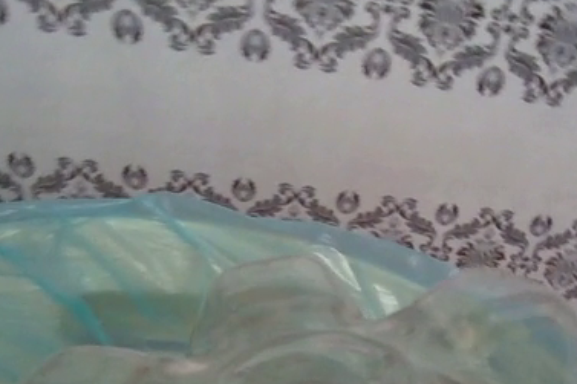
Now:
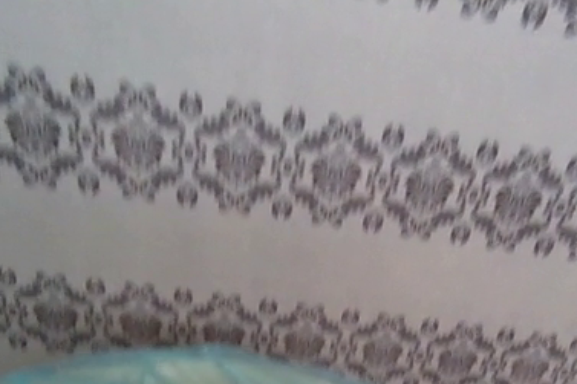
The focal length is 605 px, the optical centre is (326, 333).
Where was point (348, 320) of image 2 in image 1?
[344, 205]
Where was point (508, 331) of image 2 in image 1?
[545, 218]
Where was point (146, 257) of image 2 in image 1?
[84, 123]
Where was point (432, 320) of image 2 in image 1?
[451, 205]
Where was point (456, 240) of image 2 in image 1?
[485, 90]
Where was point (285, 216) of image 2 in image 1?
[263, 59]
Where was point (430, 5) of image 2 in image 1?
out of view
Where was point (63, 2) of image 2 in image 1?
out of view
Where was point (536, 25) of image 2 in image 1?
out of view
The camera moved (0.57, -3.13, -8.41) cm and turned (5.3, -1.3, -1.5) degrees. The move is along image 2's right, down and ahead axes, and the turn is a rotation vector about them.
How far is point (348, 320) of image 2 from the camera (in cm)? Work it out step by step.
Same point in image 1: (344, 205)
Lens distortion: small
With the camera's turn undone = (344, 205) rotated by (-5.3, 1.3, 1.5) degrees = (360, 263)
Shift in y = 263 - 320 = -57 px
Pixels from centre = 263 - 333 = -70 px
Depth = (focal length · move down - pixels from centre · move ahead) / shift = (605 · (-3.13) - (-70) · (-8.41)) / (-57) = (-1893.65 - 588.7) / (-57) = -2482.35 / (-57) = 43.5 cm
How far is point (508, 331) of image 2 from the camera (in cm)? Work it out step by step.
Same point in image 1: (545, 218)
Lens distortion: small
With the camera's turn undone = (545, 218) rotated by (-5.3, 1.3, 1.5) degrees = (560, 280)
Shift in x = 560 - 508 = 52 px
Pixels from centre = 560 - 326 = 234 px
Depth = (focal length · move right - pixels from centre · move ahead) / shift = (605 · 0.57 - 234 · (-8.41)) / 52 = (344.85 - (-1967.94)) / 52 = 2312.79 / 52 = 44.5 cm
